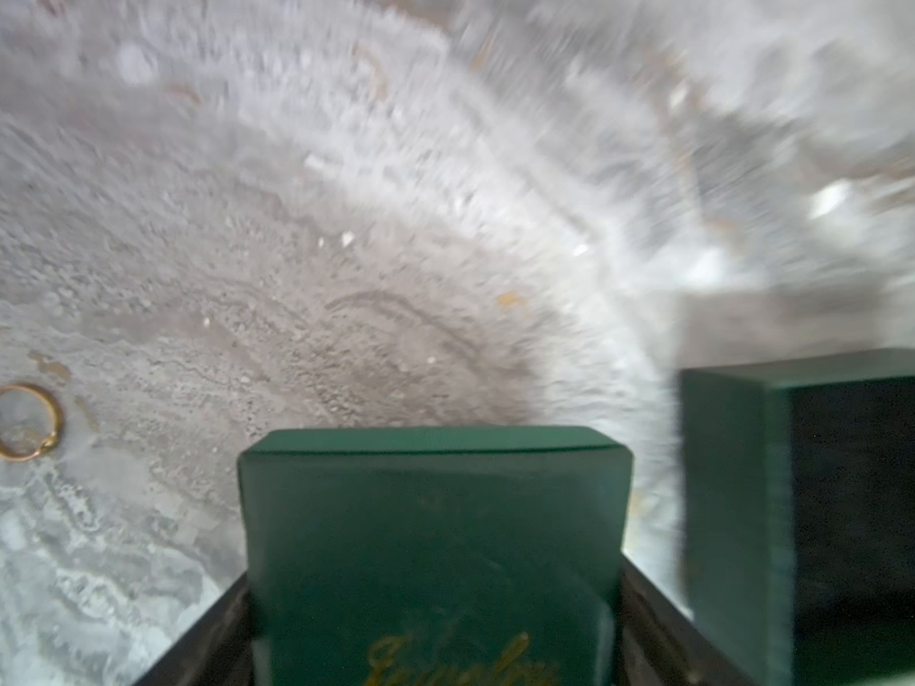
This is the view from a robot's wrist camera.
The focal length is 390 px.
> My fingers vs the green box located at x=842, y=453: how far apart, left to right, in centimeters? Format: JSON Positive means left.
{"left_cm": -13.3}
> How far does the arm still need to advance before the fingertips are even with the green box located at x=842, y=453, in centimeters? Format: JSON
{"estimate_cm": 3.7}
